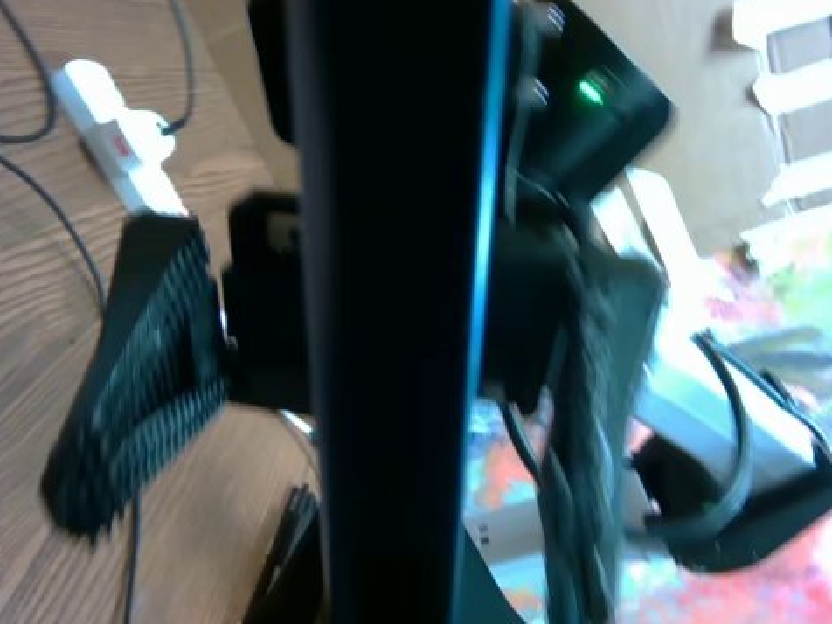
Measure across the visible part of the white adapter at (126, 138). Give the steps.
Physical size ≈ 7.2 cm
Edge pixels: (94, 159), (161, 117)
Apparent size = √((161 − 94)² + (159 − 117)²) = 79 px
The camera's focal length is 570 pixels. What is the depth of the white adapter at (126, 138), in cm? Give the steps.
Distance from the camera = focal length × physical size ÷ apparent size = 570 × 7.2 ÷ 79 = 51.9 cm
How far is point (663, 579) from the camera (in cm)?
125.8
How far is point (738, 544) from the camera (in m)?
0.383
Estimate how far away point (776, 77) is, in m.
0.823
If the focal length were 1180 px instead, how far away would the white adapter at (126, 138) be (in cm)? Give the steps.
Distance from the camera = focal length × physical size ÷ apparent size = 1180 × 7.2 ÷ 79 = 107.5 cm
